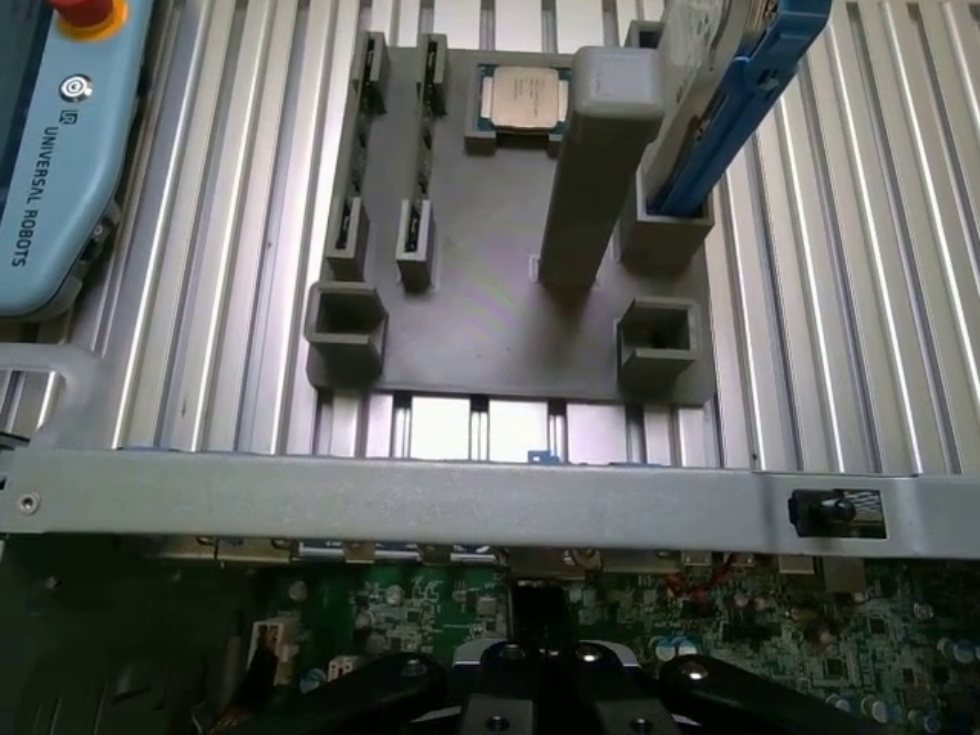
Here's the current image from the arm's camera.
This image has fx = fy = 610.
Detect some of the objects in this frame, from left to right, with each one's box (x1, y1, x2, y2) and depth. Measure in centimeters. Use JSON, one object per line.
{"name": "metal server chassis", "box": [0, 0, 980, 557], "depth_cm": 30.2}
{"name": "green circuit board", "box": [271, 559, 980, 733], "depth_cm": 25.3}
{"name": "CPU processor", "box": [476, 64, 571, 136], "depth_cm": 34.1}
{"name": "blue hard drive caddy", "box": [648, 0, 831, 217], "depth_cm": 20.6}

